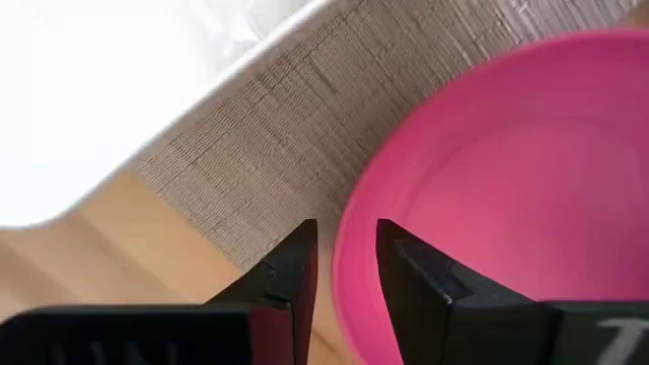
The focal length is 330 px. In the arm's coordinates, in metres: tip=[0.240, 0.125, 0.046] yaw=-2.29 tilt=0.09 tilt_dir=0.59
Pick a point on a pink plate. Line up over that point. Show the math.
Pink plate: pixel (505, 173)
Where the gripper would land: (355, 206)
Error right in the picture ≈ 0.063 m
Error up in the picture ≈ 0.011 m
Picture right, in the arm's axes = (cos(yaw), sin(yaw)) = (cos(-2.29), sin(-2.29)) = (-0.659, -0.752)
Picture up, in the arm's axes = (-sin(yaw), cos(yaw)) = (0.752, -0.659)
Move = error right × picture right + error up × picture up = 0.063 × (-0.659, -0.752) + 0.011 × (0.752, -0.659) = (-0.033, -0.055) m
New position = tip + move = (0.240, 0.125) + (-0.033, -0.055) = (0.207, 0.070) m
Distance to move = √((-0.033)² + (-0.055)²) = 0.064 m
Lined up before moving (within 0.02 m)? 0.064 ≥ 0.02, so no
